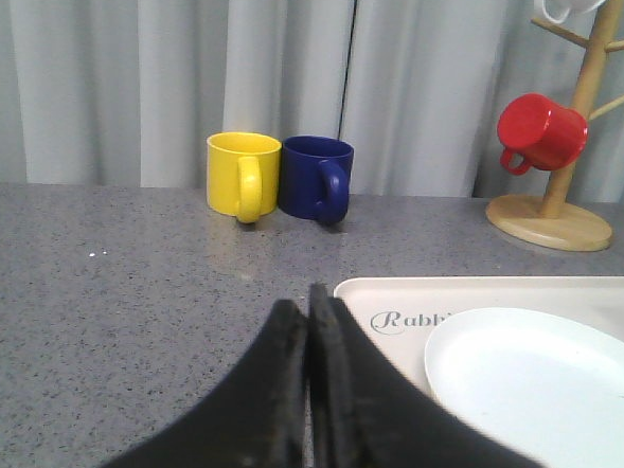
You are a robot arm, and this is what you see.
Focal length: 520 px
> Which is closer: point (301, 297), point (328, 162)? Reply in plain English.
For point (301, 297) versus point (328, 162), closer to the camera is point (301, 297).
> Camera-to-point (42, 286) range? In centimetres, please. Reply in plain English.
The distance between the lens and point (42, 286) is 44.6 cm.
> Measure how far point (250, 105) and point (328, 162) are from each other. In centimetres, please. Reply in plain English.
The Euclidean distance from point (250, 105) to point (328, 162) measures 14.0 cm.
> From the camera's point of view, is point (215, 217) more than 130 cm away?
no
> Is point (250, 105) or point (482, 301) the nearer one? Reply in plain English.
Of point (250, 105) and point (482, 301), the shallower in depth is point (482, 301).
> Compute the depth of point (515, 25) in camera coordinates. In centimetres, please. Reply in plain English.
The distance between the camera and point (515, 25) comes out to 66.1 cm.
